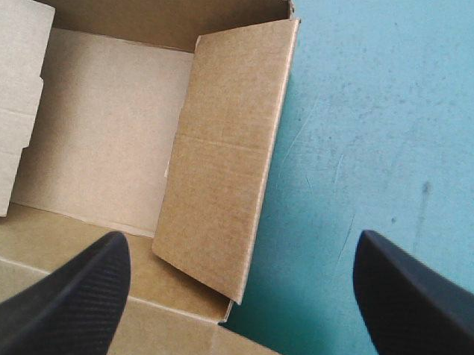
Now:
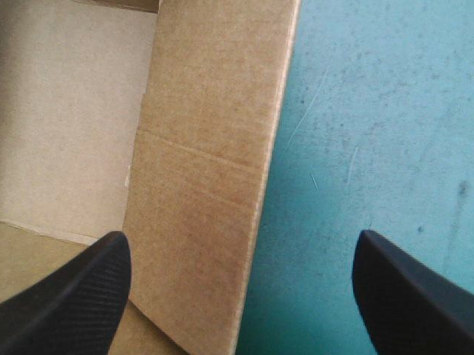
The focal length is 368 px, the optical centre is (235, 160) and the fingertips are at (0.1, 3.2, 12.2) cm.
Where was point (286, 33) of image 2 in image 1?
[285, 60]
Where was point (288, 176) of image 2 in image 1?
[288, 177]
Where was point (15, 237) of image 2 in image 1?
[66, 224]
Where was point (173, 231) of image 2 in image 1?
[202, 202]
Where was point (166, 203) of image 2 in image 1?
[197, 183]
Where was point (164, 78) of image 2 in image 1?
[198, 95]
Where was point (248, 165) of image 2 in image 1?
[258, 148]
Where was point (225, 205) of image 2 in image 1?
[241, 177]
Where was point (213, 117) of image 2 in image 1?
[233, 118]
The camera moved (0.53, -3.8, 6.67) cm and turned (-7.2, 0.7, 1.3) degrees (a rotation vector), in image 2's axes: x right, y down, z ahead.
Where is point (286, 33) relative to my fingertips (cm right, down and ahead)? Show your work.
In image 1: (285, 60)
Lens distortion: small
With the camera's turn undone = (285, 60) rotated by (7.2, -0.7, -1.3) degrees = (280, 7)
Parallax in y = 7 - 33 = -26 px
Pixels from centre = 7 - 160 = -153 px
Depth = (focal length * move down - pixels from centre * move ahead) / parallax = (368 * (-3.8) - (-153) * 6.67) / (-26) = (-1398.4 - (-1020.51)) / (-26) = -377.89 / (-26) = 14.5 cm
Right of the camera = (x - centre x) * depth / focal length = (286 - 235) * 14.5 / 368 = 2.0 cm
Down from the camera = (y - centre y) * depth / focal length = (33 - 160) * 14.5 / 368 = -5.0 cm
From the fingertips = (right, down, depth) - fingertips = (2.0, -5.0, 14.5) - (0.1, 3.2, 12.2) = (1.9, -8.2, 2.3) cm
Would the fingertips close on that exact spot? no
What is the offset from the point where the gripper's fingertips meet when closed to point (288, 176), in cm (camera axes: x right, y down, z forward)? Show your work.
In image 1: (288, 177)
Lens distortion: small
With the camera's turn undone = (288, 177) rotated by (7.2, -0.7, -1.3) degrees = (283, 130)
Parallax in y = 130 - 176 = -46 px
Pixels from centre = 130 - 160 = -30 px
Depth = (focal length * move down - pixels from centre * move ahead) / parallax = (368 * (-3.8) - (-30) * 6.67) / (-46) = (-1398.4 - (-200.1)) / (-46) = -1198.3 / (-46) = 26.1 cm
Right of the camera = (x - centre x) * depth / focal length = (288 - 235) * 26.1 / 368 = 3.8 cm
Down from the camera = (y - centre y) * depth / focal length = (176 - 160) * 26.1 / 368 = 1.1 cm
From the fingertips = (right, down, depth) - fingertips = (3.8, 1.1, 26.1) - (0.1, 3.2, 12.2) = (3.7, -2.1, 13.9) cm
Would the fingertips close on that exact spot? no
